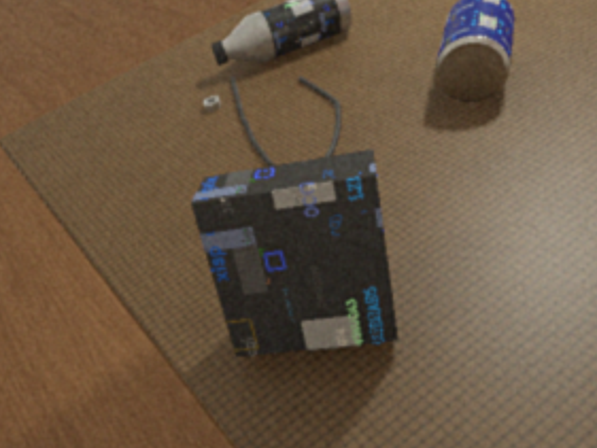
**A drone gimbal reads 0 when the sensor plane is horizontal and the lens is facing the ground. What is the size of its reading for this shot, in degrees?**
around 50°

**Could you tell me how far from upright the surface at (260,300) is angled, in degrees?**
around 15°

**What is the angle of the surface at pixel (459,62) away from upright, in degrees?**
around 0°

